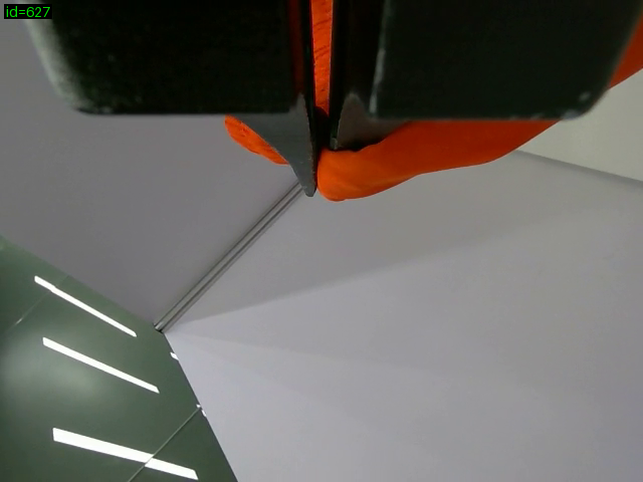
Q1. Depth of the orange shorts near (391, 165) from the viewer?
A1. 108 mm.

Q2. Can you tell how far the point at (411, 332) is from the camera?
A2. 760 mm.

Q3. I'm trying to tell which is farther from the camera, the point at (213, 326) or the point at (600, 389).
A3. The point at (213, 326).

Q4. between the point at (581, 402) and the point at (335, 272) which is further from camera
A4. The point at (335, 272).

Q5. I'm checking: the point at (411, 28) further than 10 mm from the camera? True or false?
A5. True.

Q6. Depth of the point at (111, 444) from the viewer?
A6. 2434 mm.

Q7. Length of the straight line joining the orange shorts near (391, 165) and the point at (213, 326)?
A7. 987 mm.

